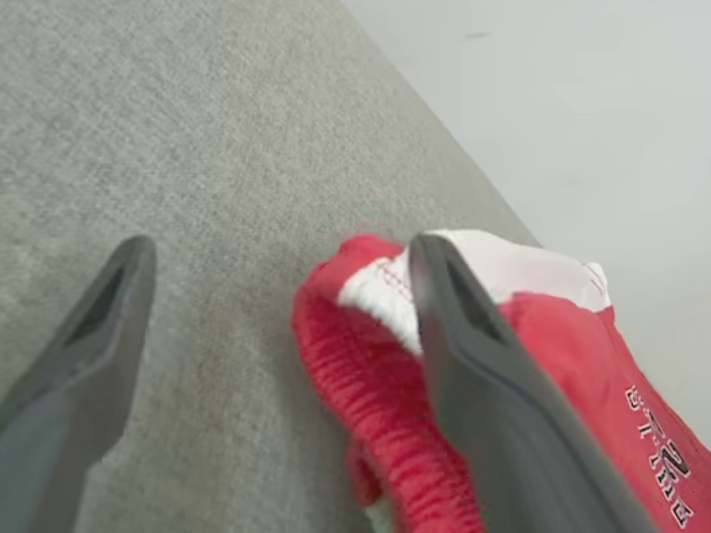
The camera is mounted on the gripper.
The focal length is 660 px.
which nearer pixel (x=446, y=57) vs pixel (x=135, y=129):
pixel (x=135, y=129)
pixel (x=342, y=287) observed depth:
11.9 centimetres
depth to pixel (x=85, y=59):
11.6 centimetres
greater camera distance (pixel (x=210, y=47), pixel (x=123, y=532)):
pixel (x=210, y=47)
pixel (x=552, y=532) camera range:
6.8 centimetres
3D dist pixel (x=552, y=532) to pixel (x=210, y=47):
12.6 centimetres
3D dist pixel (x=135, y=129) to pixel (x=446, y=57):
41.0 centimetres
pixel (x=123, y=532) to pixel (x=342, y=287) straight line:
5.2 centimetres
